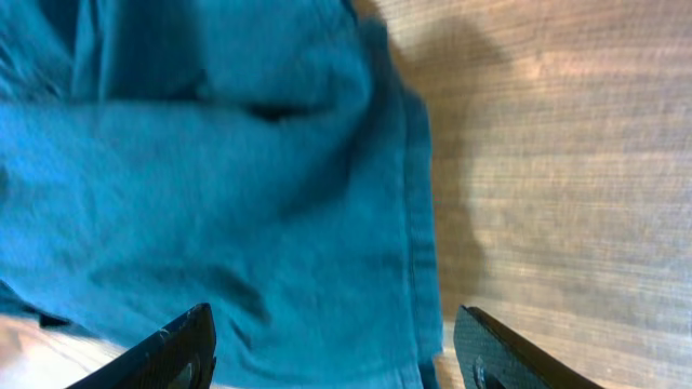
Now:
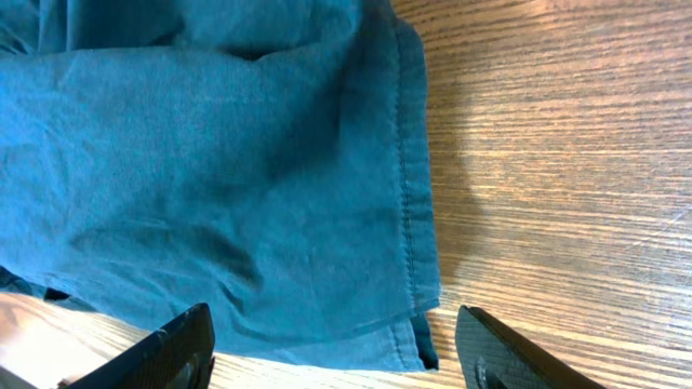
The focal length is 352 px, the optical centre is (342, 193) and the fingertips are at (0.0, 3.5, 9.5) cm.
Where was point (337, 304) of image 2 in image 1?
[342, 345]
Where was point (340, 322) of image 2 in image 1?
[344, 363]
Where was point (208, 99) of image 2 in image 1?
[230, 153]
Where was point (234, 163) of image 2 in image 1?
[251, 210]
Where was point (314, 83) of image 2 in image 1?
[327, 144]
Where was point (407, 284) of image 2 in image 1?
[410, 328]
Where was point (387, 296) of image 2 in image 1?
[391, 339]
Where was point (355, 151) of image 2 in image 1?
[363, 201]
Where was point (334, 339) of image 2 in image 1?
[340, 381]
